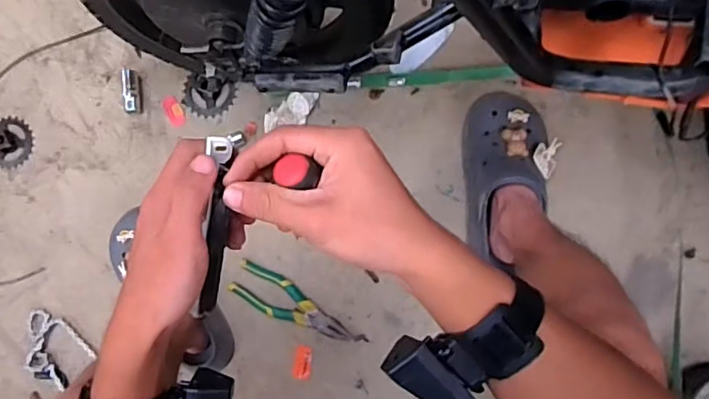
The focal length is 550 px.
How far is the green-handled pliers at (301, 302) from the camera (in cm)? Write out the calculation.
Edges: (242, 268), (367, 339)
Physical span across the line of sight: about 21.8 cm
Span in pixels = sqrt((367 - 242)^2 + (339 - 268)^2) = 144 px
Depth = focal length * physical span / span in pixels = 550 * 21.8 / 144 = 83.3 cm
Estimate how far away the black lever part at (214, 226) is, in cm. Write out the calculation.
Edges: (219, 136), (211, 311)
Physical span across the line of sight: about 11.8 cm
Span in pixels = sqrt((219 - 211)^2 + (311 - 136)^2) = 175 px
Depth = focal length * physical span / span in pixels = 550 * 11.8 / 175 = 37.1 cm
